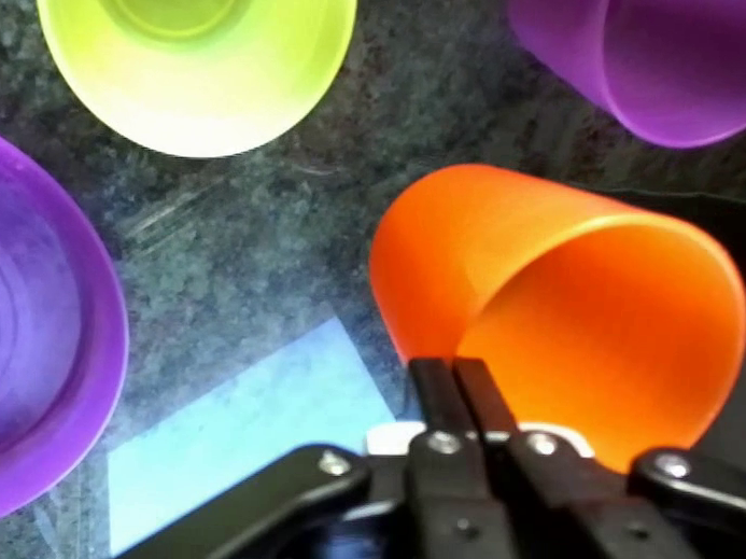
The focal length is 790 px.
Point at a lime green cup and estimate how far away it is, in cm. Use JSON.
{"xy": [196, 80], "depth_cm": 25.4}
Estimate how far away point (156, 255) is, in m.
0.31
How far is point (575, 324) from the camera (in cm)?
22.6
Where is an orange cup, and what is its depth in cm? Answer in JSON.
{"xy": [455, 248], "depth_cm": 18.4}
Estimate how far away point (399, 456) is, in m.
0.13
